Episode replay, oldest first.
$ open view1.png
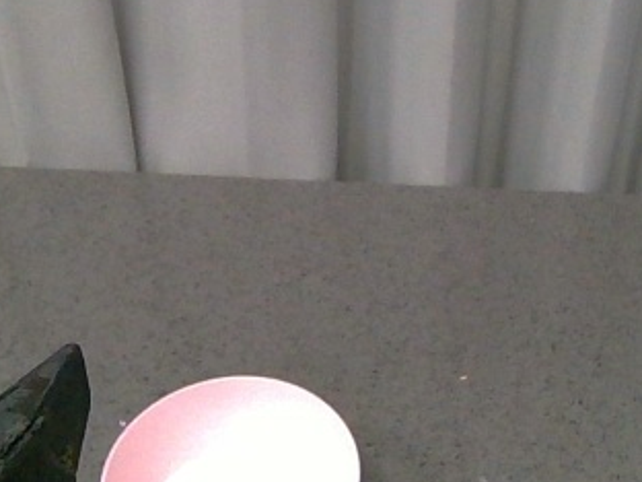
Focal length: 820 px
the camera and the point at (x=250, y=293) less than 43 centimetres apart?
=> no
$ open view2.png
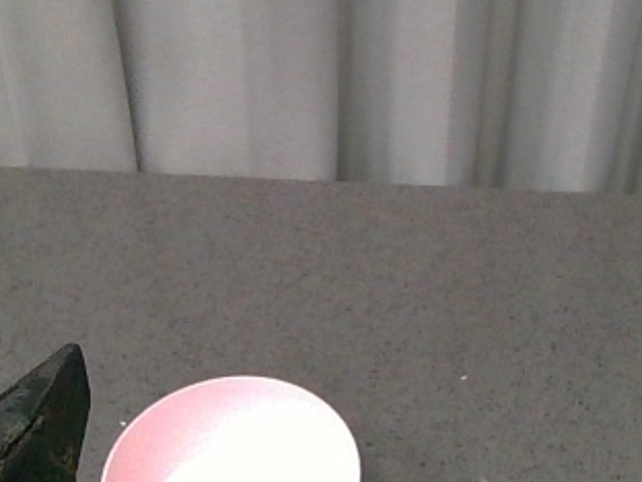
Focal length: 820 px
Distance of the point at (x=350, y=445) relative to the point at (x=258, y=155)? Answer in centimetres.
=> 35.3 centimetres
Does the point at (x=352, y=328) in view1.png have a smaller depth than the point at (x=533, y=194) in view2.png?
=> yes
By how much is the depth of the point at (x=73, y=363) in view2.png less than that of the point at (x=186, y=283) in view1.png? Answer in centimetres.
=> 49.3 centimetres
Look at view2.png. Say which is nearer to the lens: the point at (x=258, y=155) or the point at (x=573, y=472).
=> the point at (x=573, y=472)
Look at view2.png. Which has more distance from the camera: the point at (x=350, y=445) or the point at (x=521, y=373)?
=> the point at (x=521, y=373)
